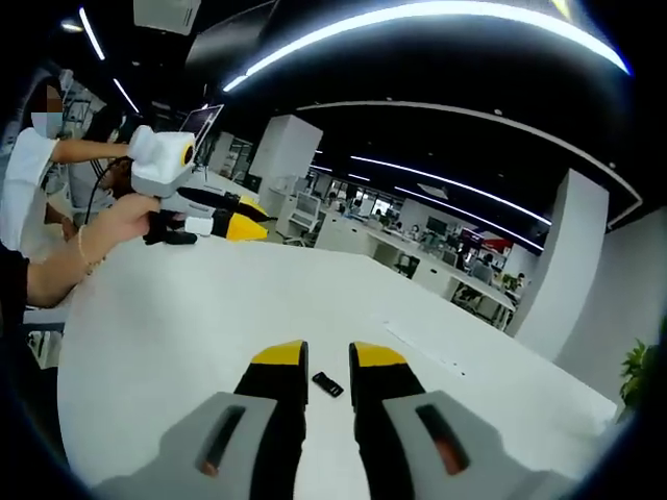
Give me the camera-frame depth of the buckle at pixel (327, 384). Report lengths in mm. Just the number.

255

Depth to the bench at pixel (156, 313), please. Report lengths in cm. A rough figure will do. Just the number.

23

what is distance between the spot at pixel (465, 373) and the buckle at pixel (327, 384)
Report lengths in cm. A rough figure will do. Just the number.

35

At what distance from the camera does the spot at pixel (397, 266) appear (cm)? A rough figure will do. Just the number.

367

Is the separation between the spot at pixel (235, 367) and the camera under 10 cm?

No

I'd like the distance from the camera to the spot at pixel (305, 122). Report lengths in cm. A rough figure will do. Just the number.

486

